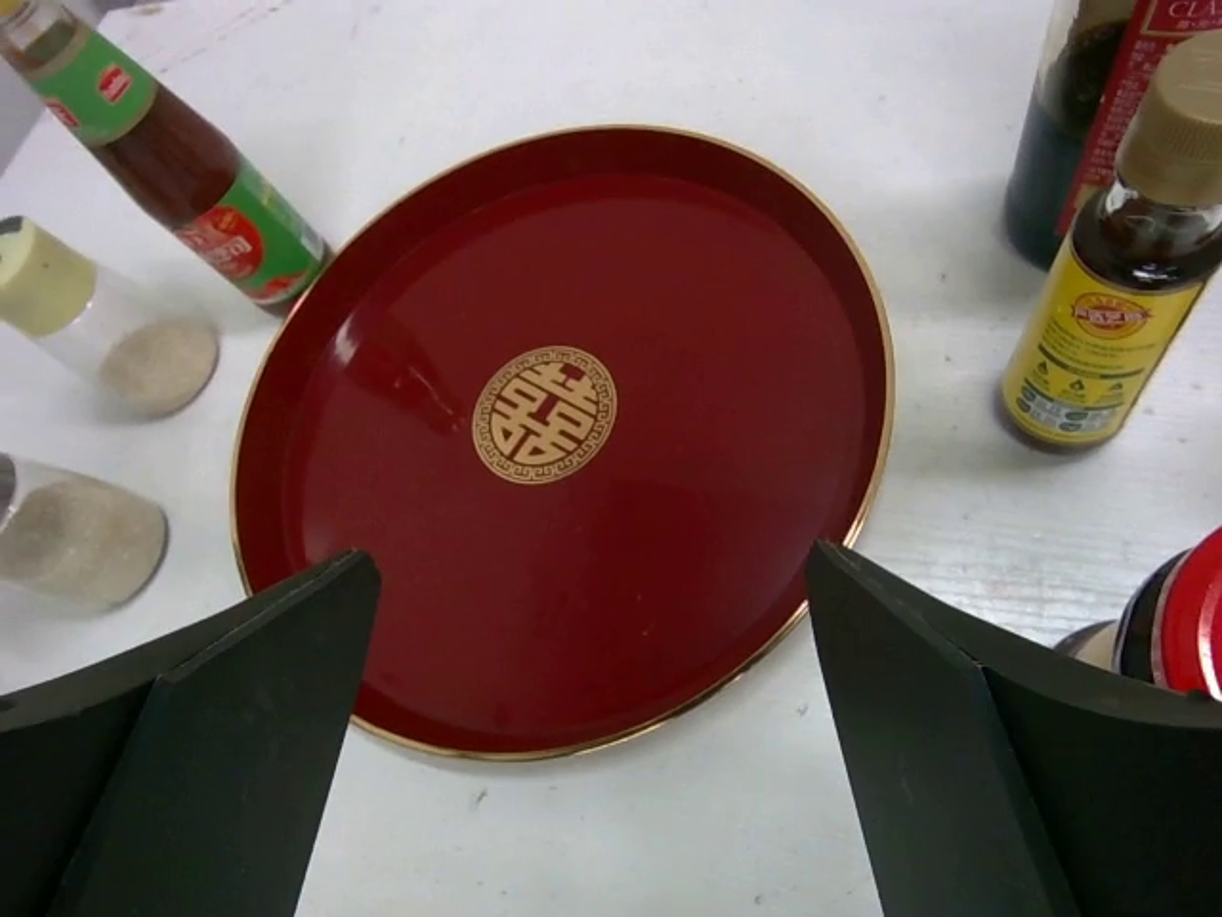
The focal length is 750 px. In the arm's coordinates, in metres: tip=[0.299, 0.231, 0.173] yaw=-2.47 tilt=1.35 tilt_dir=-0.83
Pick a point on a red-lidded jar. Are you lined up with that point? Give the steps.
Red-lidded jar: at (1165, 644)
Where the gripper would land if it went straight down: (711, 682)
Gap right in the picture ≈ 0.101 m
Gap up in the picture ≈ -0.020 m (measured parallel to the ground, though from here the point appears above the landing spot)
Picture right, in the arm's axes = (cos(yaw), sin(yaw)) = (cos(-2.47), sin(-2.47)) = (-0.783, -0.622)
Picture up, in the arm's axes = (-sin(yaw), cos(yaw)) = (0.622, -0.783)
Move = gap right × picture right + gap up × picture up = 0.101 × (-0.783, -0.622) + (-0.020) × (0.622, -0.783) = (-0.092, -0.047) m
Target = tip + move = (0.299, 0.231) + (-0.092, -0.047) = (0.207, 0.184) m
Length of the move = √((-0.092)² + (-0.047)²) = 0.103 m
Lined up (within 0.02 m)? 0.103 ≥ 0.02, so no
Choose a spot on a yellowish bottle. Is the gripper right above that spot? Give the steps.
Yellowish bottle: at (1138, 256)
Where the gripper would land if it went straight down: (711, 682)
Gap right in the picture ≈ 0.132 m
Gap up in the picture ≈ 0.081 m
Picture right, in the arm's axes = (cos(yaw), sin(yaw)) = (cos(-2.47), sin(-2.47)) = (-0.783, -0.622)
Picture up, in the arm's axes = (-sin(yaw), cos(yaw)) = (0.622, -0.783)
Move = gap right × picture right + gap up × picture up = 0.132 × (-0.783, -0.622) + 0.081 × (0.622, -0.783) = (-0.053, -0.146) m
Target = tip + move = (0.299, 0.231) + (-0.053, -0.146) = (0.246, 0.085) m
Length of the move = √((-0.053)² + (-0.146)²) = 0.155 m
Lined up (within 0.02 m)? 0.155 ≥ 0.02, so no
